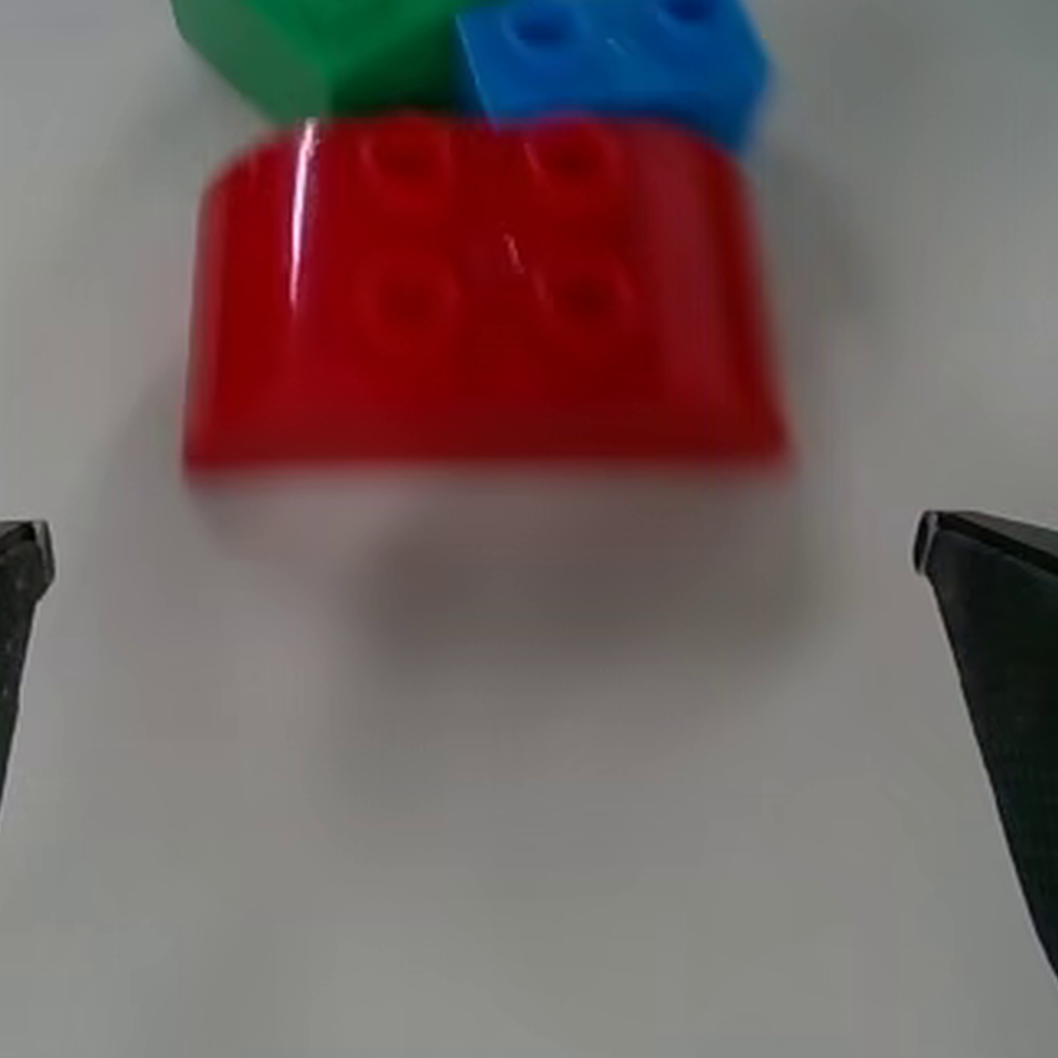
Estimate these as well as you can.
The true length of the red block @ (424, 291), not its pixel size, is 0.059 m.
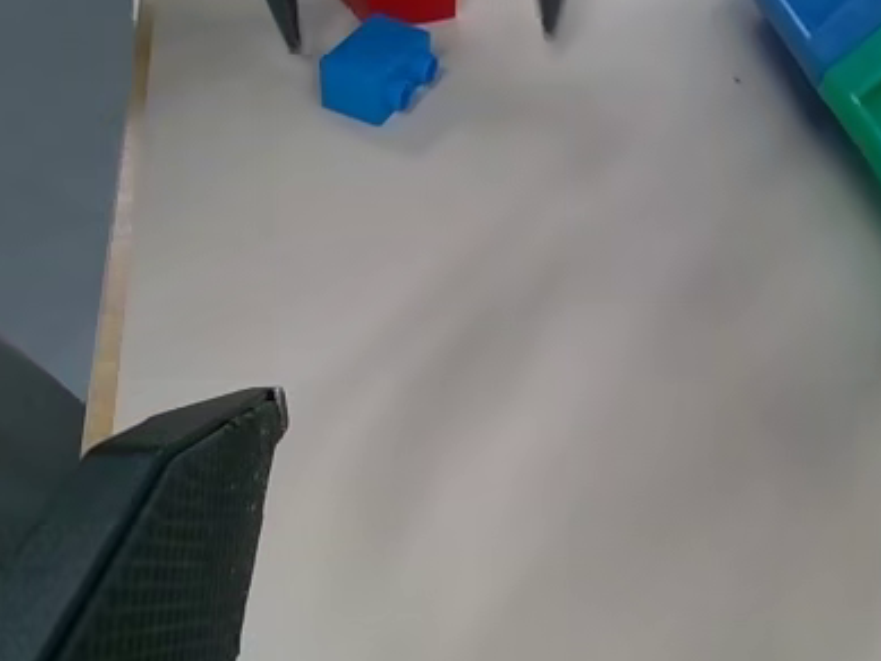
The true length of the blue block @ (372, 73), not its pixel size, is 0.036 m.
